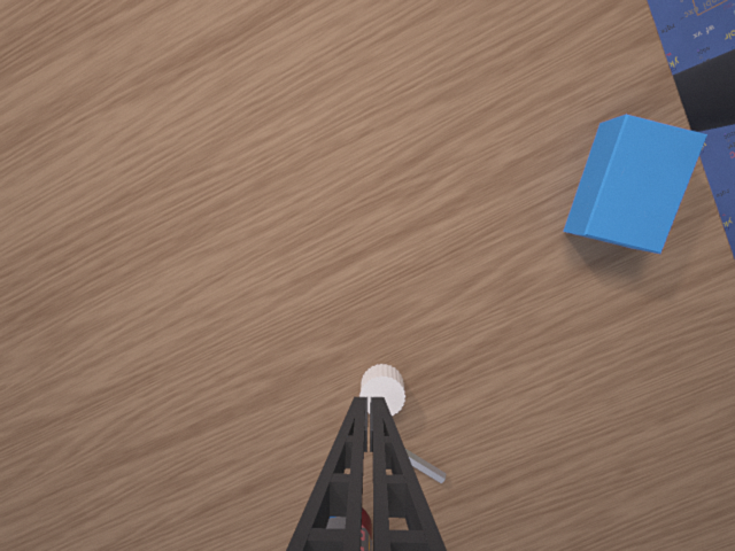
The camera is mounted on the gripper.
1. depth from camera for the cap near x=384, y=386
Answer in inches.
about 9.3 inches
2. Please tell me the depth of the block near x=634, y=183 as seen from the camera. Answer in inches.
about 8.0 inches
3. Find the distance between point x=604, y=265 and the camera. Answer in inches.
about 9.3 inches
